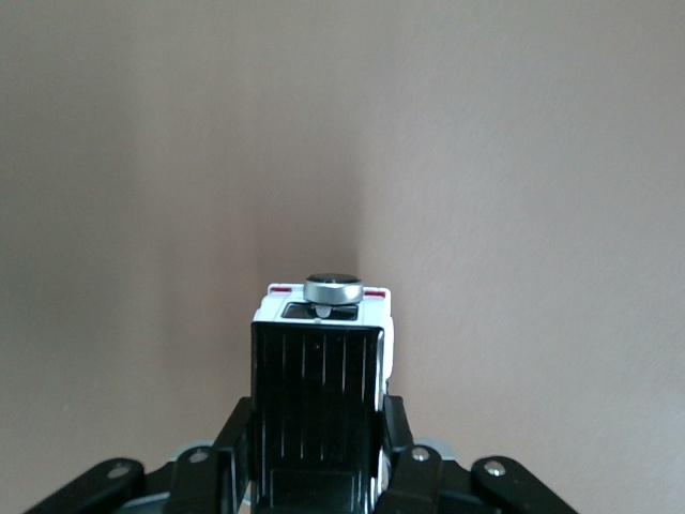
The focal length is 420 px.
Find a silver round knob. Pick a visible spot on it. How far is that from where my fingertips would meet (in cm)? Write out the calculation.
Where the fingertips would meet: at (319, 418), depth ≈ 16.4 cm
Silver round knob: at (324, 288), depth ≈ 13.6 cm
Ahead = object depth − fingertip depth = 13.6 − 16.4 = -2.8 cm
Right of the fingertips ≈ 0.3 cm
Down from the fingertips ≈ -5.3 cm
Distance = √(ahead² + right² + down²) = √((-2.8)² + 0.3² + (-5.3)²) = 6.0 cm
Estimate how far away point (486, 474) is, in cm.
10.4
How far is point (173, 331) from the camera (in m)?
0.231
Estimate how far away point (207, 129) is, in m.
0.223
